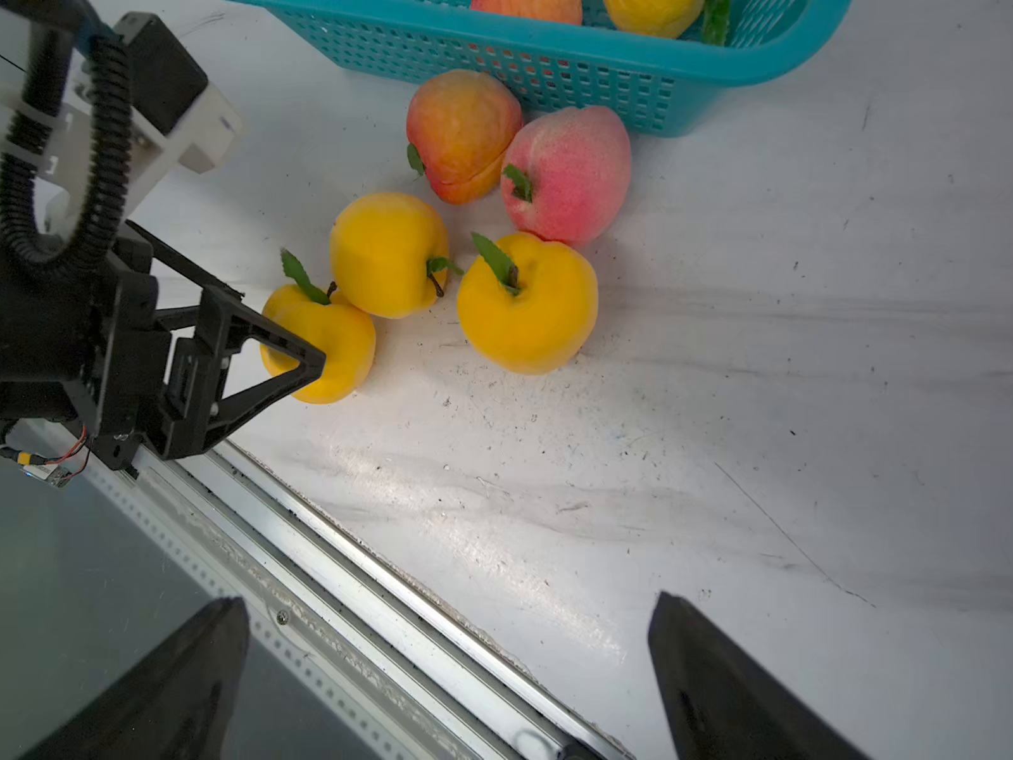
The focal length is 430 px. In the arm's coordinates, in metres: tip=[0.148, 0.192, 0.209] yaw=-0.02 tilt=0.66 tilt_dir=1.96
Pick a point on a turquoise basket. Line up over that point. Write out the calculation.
Turquoise basket: pixel (448, 33)
Where the gripper would land: (537, 504)
Offset right in the image ≈ -0.028 m
Offset up in the image ≈ 0.225 m
Image right, in the arm's axes = (cos(yaw), sin(yaw)) = (cos(-0.02), sin(-0.02)) = (1.000, -0.020)
Image up, in the arm's axes = (-sin(yaw), cos(yaw)) = (0.020, 1.000)
Move = offset right × image right + offset up × image up = -0.028 × (1.000, -0.020) + 0.225 × (0.020, 1.000) = (-0.024, 0.226) m
Goal = tip + move = (0.148, 0.192) + (-0.024, 0.226) = (0.124, 0.418) m
Length of the move = √((-0.024)² + 0.226²) = 0.227 m
Lined up to begin with (within 0.02 m)? 0.227 ≥ 0.02, so no
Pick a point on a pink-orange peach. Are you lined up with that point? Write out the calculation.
Pink-orange peach: pixel (465, 114)
Where the gripper would land: (537, 504)
Offset right in the image ≈ -0.029 m
Offset up in the image ≈ 0.215 m
Image right, in the arm's axes = (cos(yaw), sin(yaw)) = (cos(-0.02), sin(-0.02)) = (1.000, -0.020)
Image up, in the arm's axes = (-sin(yaw), cos(yaw)) = (0.020, 1.000)
Move = offset right × image right + offset up × image up = -0.029 × (1.000, -0.020) + 0.215 × (0.020, 1.000) = (-0.025, 0.216) m
Goal = tip + move = (0.148, 0.192) + (-0.025, 0.216) = (0.123, 0.408) m
Length of the move = √((-0.025)² + 0.216²) = 0.217 m
Lined up (within 0.02 m)? 0.217 ≥ 0.02, so no
